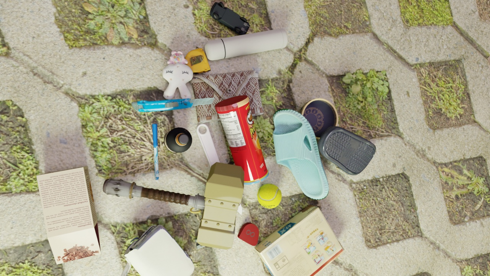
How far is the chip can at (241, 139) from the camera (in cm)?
89.2
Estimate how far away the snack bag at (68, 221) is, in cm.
80.2
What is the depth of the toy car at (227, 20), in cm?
94.1
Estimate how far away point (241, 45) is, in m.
0.917
